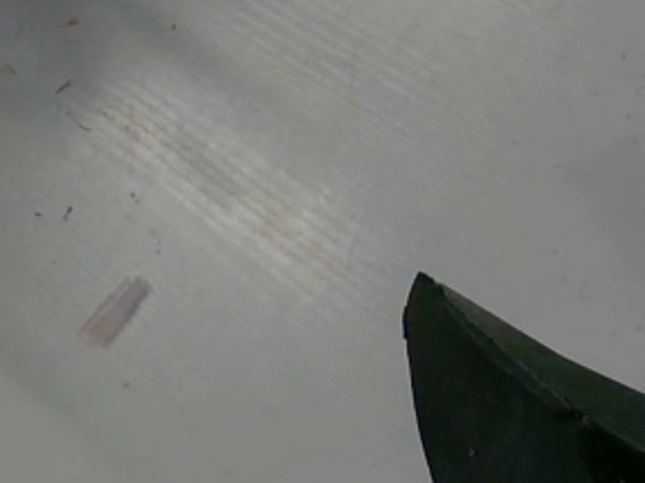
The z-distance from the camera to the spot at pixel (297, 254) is 323 mm.
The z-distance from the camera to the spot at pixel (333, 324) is 320 mm.
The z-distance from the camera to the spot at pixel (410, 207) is 306 mm.
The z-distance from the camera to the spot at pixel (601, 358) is 290 mm.
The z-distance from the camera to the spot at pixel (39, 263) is 364 mm.
